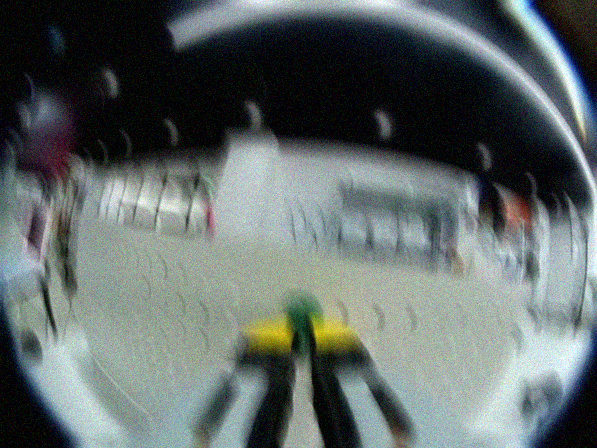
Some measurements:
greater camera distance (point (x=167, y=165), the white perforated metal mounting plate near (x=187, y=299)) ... Point (x=167, y=165)
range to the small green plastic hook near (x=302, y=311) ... 0.12 m
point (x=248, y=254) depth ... 0.13 m
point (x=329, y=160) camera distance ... 2.67 m
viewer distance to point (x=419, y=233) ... 1.85 m
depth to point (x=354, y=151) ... 2.64 m
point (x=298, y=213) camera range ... 2.63 m
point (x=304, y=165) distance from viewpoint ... 2.70 m
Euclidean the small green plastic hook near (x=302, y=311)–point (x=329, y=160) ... 2.79 m
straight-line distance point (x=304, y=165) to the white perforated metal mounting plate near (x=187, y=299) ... 2.75 m
